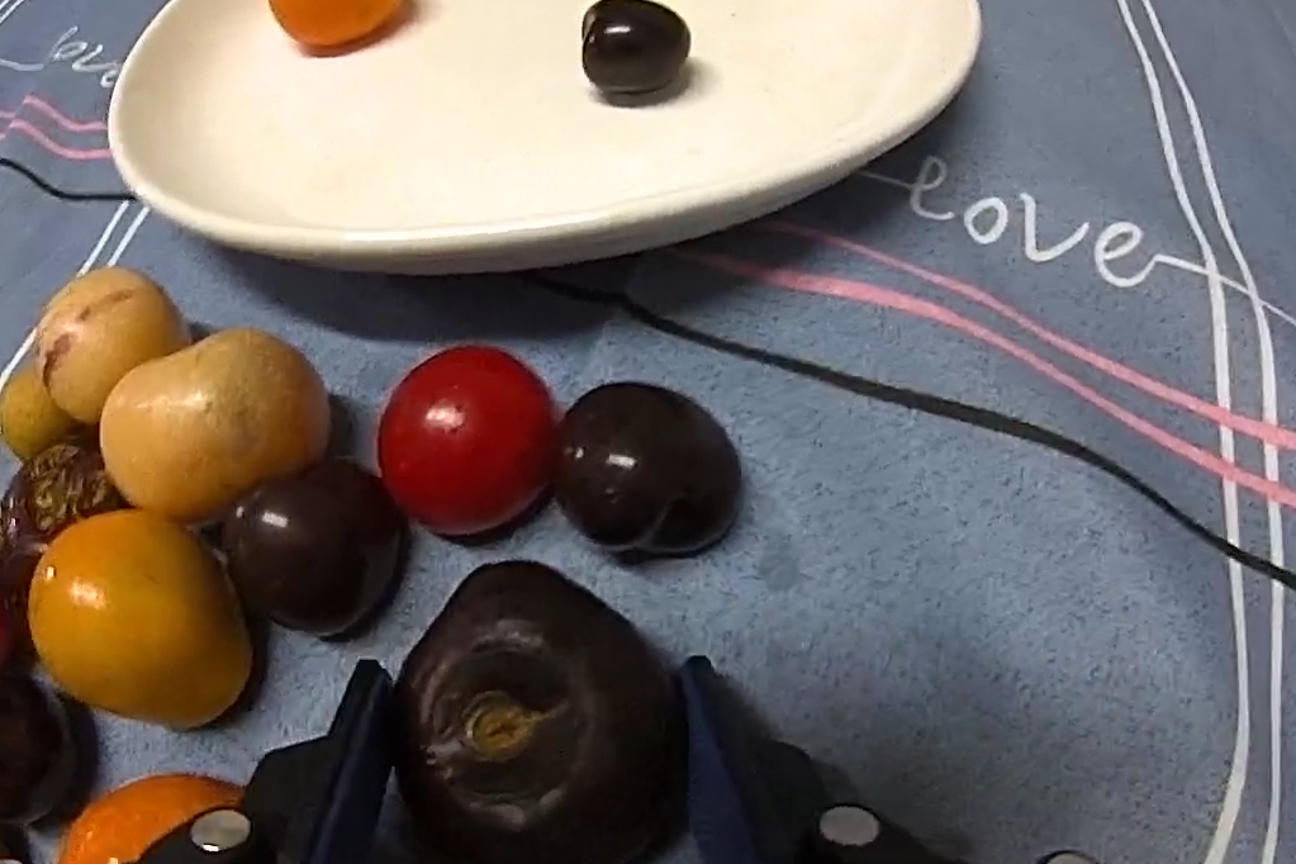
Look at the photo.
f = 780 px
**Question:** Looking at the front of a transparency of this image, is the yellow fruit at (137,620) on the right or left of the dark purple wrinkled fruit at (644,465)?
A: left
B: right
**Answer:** A

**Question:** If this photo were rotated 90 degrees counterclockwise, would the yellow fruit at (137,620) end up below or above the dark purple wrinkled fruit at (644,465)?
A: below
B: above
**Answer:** A

